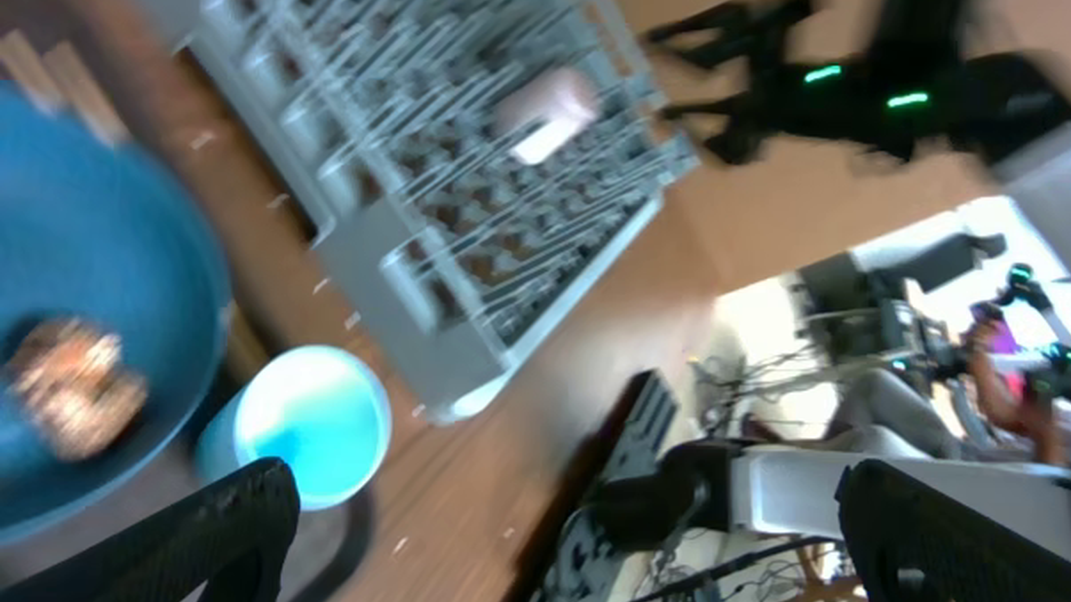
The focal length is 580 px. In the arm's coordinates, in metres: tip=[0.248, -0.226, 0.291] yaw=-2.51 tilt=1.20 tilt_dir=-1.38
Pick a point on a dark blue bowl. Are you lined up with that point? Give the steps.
Dark blue bowl: pixel (89, 270)
Where the gripper would land, going straight down: (89, 575)
Error right in the picture ~ -0.054 m
Error up in the picture ~ 0.141 m
Picture right, in the arm's axes = (cos(yaw), sin(yaw)) = (cos(-2.51), sin(-2.51)) = (-0.807, -0.590)
Picture up, in the arm's axes = (-sin(yaw), cos(yaw)) = (0.590, -0.807)
Move = error right * picture right + error up * picture up = -0.054 * (-0.807, -0.590) + 0.141 * (0.590, -0.807) = (0.127, -0.082) m
Target = tip + move = (0.248, -0.226) + (0.127, -0.082) = (0.375, -0.308) m
Distance to move = sqrt(0.127**2 + (-0.082)**2) = 0.151 m
Lined up (within 0.02 m)? 0.151 >= 0.02, so no
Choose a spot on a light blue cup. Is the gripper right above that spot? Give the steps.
Light blue cup: pixel (304, 430)
Where the gripper would land, going straight down: (89, 575)
Error right in the picture ~ 0.069 m
Error up in the picture ~ 0.079 m
Picture right, in the arm's axes = (cos(yaw), sin(yaw)) = (cos(-2.51), sin(-2.51)) = (-0.807, -0.590)
Picture up, in the arm's axes = (-sin(yaw), cos(yaw)) = (0.590, -0.807)
Move = error right * picture right + error up * picture up = 0.069 * (-0.807, -0.590) + 0.079 * (0.590, -0.807) = (-0.009, -0.104) m
Target = tip + move = (0.248, -0.226) + (-0.009, -0.104) = (0.239, -0.330) m
Distance to move = sqrt((-0.009)**2 + (-0.104)**2) = 0.104 m
Lined up (within 0.02 m)? 0.104 >= 0.02, so no
